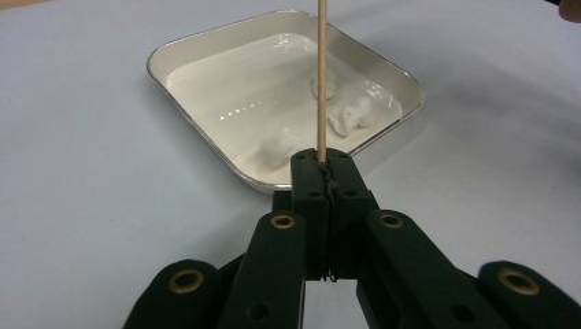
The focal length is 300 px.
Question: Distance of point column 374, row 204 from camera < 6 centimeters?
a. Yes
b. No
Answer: b.

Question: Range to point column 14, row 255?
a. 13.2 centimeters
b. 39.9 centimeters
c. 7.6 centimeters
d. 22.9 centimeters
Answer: a.

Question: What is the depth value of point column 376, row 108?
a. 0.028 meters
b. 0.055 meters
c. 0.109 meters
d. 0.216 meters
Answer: d.

